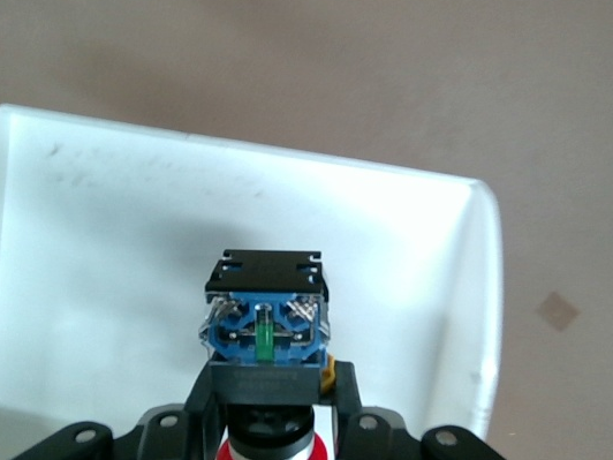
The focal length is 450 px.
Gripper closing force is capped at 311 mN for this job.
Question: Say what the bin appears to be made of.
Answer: It appears to be made of smooth plastic.

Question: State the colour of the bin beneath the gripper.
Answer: The bin is white.

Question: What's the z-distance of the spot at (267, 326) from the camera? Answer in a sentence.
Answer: The spot at (267, 326) sits about 13.7 cm away.

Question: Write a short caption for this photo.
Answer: Gripper holding an electrical switch part over a bin

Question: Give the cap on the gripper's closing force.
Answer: The closing force is capped at 311 mN.

